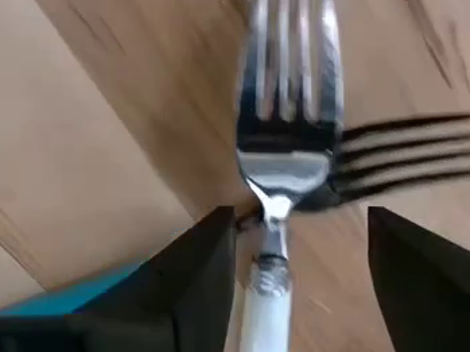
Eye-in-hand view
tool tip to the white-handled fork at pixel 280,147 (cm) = 2.0
